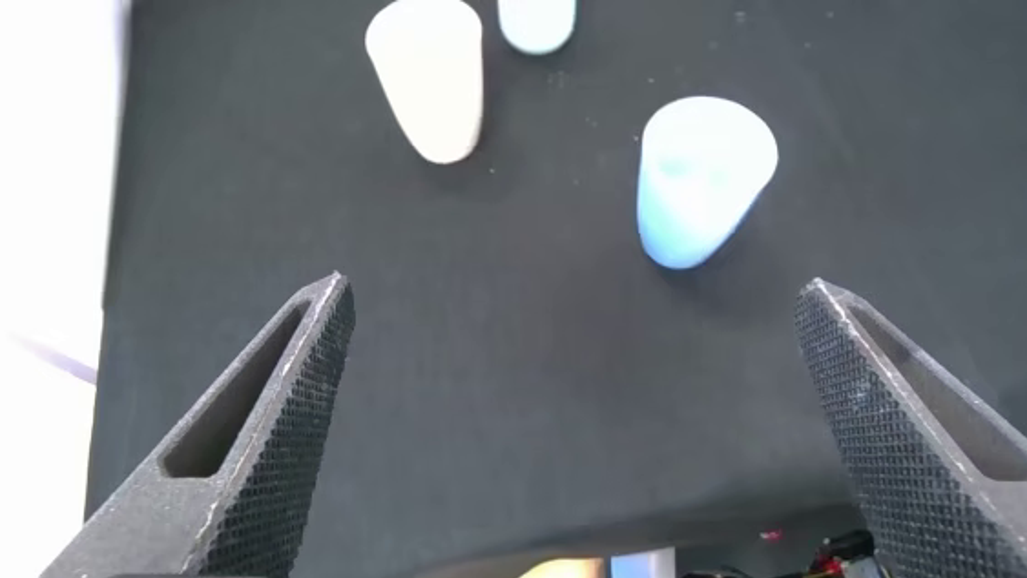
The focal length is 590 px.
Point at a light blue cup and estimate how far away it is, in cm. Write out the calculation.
Pixel: (706, 143)
Edges: (698, 263), (714, 98)
Apparent size = sqrt((714 - 698)^2 + (263 - 98)^2) = 166 px
Physical size ≈ 10.7 cm
Depth = focal length * physical size / apparent size = 590 * 10.7 / 166 = 38.0 cm
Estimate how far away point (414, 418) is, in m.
0.393
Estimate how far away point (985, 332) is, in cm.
38.8
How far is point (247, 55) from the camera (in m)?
0.546
